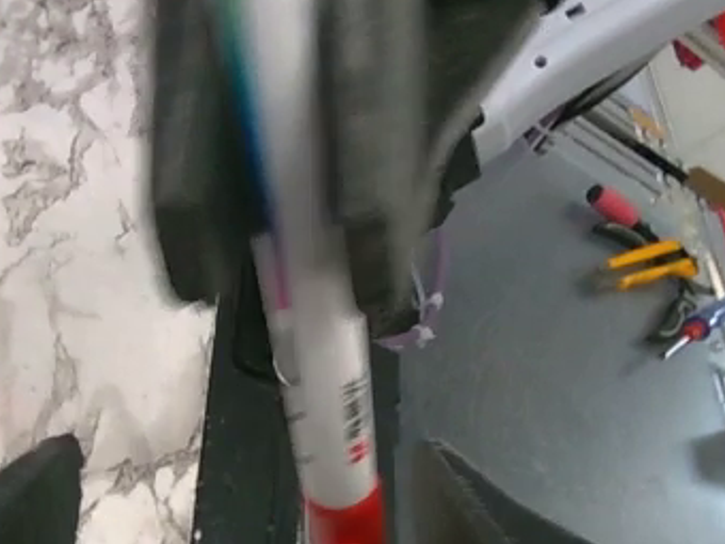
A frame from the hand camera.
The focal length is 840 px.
[request] So is the spot at pixel (26,280) further from the camera than 70 cm, would you say?
[reply] no
[request] Could you estimate how far the spot at pixel (60,513) is from the camera?
[reply] 12.1 cm
[request] Report the depth value at the spot at pixel (655,338).
[reply] 75.9 cm
[request] I'm trying to figure out how much farther back the spot at pixel (442,519) is than the spot at pixel (284,272). Any idea?
[reply] 2.3 cm
[request] How far away does the spot at pixel (231,421) sit from the point where this was shot?
[reply] 42.3 cm
[request] Tell me how far it is between the spot at pixel (442,519) and the spot at pixel (60,513).
[reply] 5.7 cm
[request] Does the spot at pixel (440,122) fall at a range of less than 4 cm from the camera?
[reply] no
